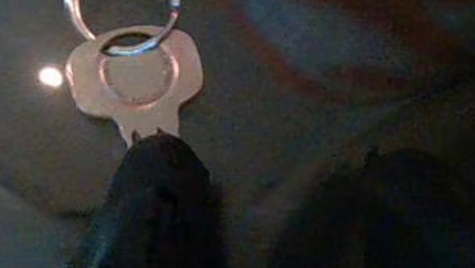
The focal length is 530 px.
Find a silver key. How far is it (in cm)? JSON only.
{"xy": [140, 90], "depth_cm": 11.1}
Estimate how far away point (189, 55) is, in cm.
11.4
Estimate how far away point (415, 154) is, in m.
0.09
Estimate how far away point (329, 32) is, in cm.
12.1
